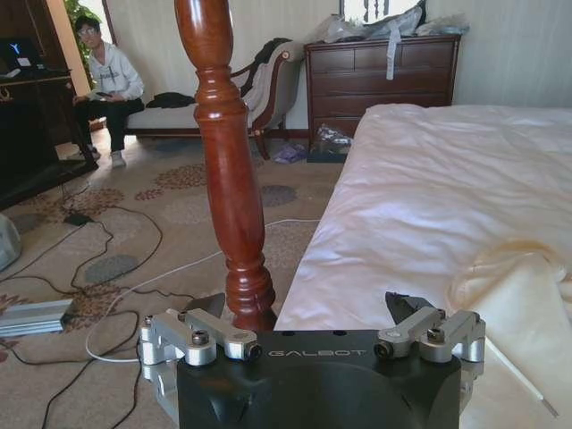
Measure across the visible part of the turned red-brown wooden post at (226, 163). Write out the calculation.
Real size ~ 7.5 cm
Endpoints: (207, 167), (251, 159)
Size in pixels = sqrt((251 - 207)**2 + (167 - 159)**2) = 45 px
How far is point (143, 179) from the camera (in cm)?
277.8
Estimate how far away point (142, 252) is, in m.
1.779
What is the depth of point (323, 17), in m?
3.088
